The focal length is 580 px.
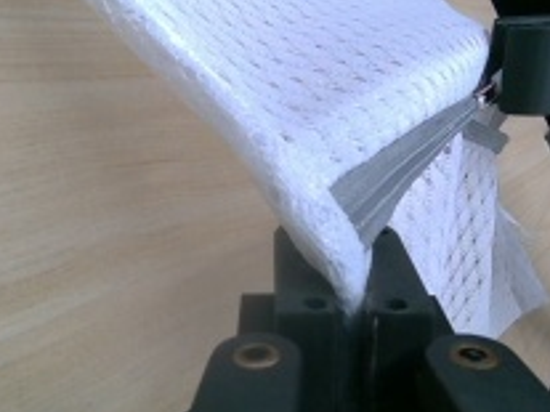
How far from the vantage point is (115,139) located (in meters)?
0.144

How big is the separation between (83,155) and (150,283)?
0.111ft

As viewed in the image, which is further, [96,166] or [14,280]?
[96,166]

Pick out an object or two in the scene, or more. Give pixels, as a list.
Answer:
- grey zipper strip (402, 171)

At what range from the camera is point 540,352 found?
323 millimetres

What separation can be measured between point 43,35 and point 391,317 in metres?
0.110

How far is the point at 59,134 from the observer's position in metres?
0.132

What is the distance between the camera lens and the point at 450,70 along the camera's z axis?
15.2cm

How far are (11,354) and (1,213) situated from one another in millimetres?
28

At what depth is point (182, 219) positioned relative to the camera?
0.151m

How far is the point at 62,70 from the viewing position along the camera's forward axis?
13.9cm

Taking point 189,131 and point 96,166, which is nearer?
point 96,166

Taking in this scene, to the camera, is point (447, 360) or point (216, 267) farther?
point (216, 267)

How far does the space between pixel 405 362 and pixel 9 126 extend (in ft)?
0.314

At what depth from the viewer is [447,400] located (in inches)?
2.52

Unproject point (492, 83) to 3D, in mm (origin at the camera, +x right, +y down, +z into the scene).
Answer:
(61, -34, 162)

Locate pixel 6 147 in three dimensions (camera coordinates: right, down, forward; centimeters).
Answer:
(-5.6, -1.2, 12.1)

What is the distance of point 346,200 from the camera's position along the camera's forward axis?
0.096 meters
